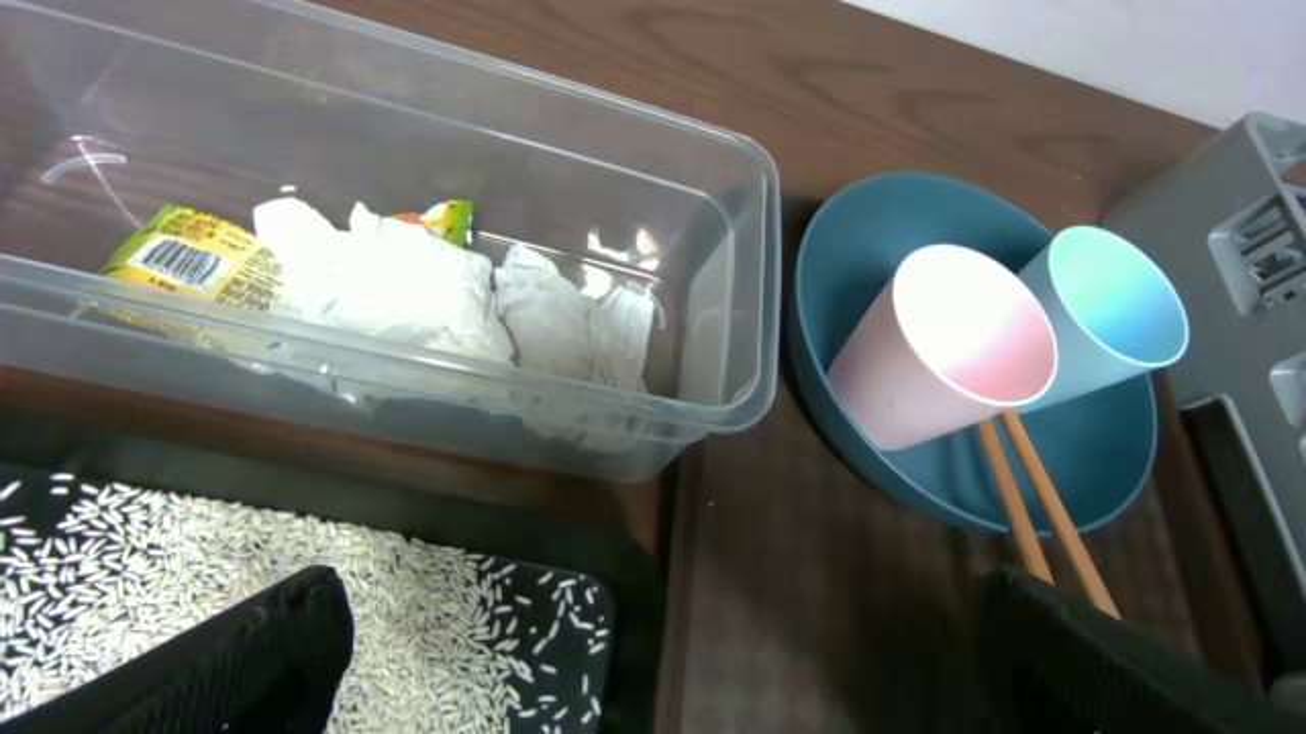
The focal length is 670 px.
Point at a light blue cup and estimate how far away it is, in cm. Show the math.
Position in the image: (1104, 292)
Endpoints: (1061, 233), (1111, 384)
Span in pixels = √((1111 − 1061)² + (384 − 233)²) = 159 px
Real span ≈ 7.4 cm
Distance = focal length × real span ÷ span in pixels = 670 × 7.4 ÷ 159 = 31.2 cm
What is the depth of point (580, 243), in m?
0.332
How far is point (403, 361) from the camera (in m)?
0.194
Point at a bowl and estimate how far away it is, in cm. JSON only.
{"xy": [900, 213], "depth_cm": 37.7}
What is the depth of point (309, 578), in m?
0.087
